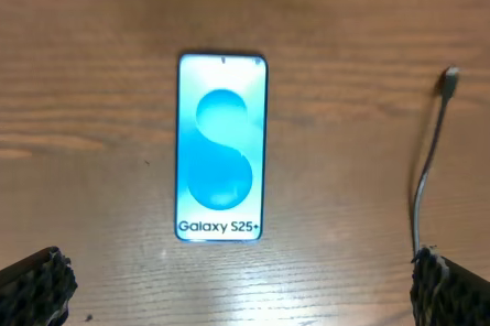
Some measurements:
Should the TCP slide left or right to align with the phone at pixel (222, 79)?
left
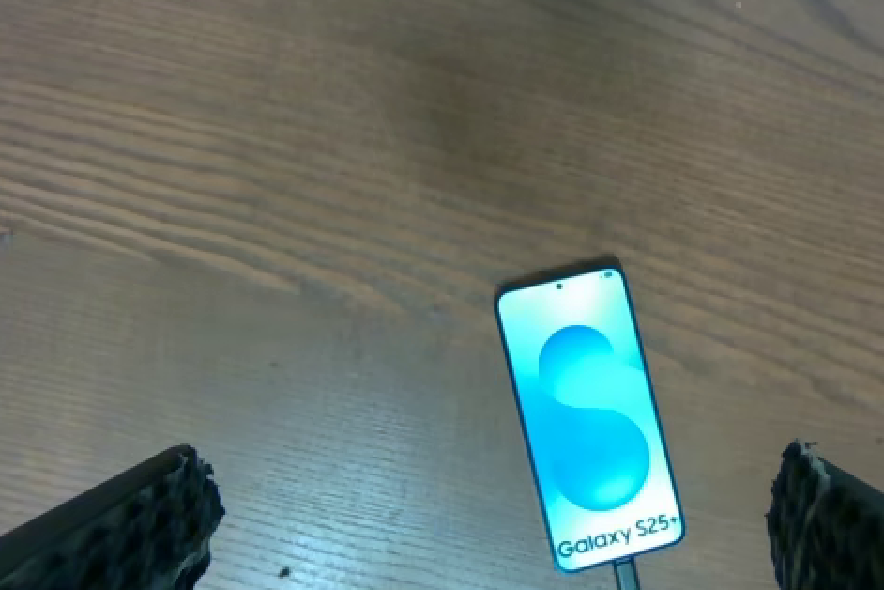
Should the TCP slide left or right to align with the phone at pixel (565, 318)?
right
